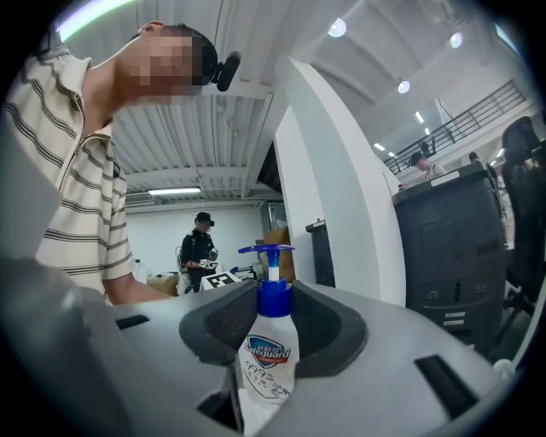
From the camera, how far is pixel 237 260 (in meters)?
3.658

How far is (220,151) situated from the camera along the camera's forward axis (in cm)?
210.6

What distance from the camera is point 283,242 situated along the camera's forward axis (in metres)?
1.487

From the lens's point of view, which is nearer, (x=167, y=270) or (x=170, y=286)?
(x=170, y=286)

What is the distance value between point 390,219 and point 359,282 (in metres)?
0.268

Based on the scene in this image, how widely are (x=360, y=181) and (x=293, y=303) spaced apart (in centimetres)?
43.6

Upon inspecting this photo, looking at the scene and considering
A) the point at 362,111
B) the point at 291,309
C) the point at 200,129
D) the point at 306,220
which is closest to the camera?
the point at 291,309

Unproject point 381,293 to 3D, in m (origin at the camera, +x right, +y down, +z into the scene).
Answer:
(0.342, 0.239, 0.302)

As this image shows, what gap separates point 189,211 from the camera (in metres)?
3.408

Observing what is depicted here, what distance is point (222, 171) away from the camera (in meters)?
2.556

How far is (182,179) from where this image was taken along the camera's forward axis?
2558mm

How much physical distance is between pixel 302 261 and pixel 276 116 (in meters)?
1.714

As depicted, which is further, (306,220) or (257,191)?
(257,191)

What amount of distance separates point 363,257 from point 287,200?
1114mm

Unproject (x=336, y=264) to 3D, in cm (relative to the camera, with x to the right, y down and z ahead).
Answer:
(26.1, 19.3, 48.7)

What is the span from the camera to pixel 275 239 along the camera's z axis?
1.415m

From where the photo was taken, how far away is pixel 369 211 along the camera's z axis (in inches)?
14.03

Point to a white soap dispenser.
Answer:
[269,364]
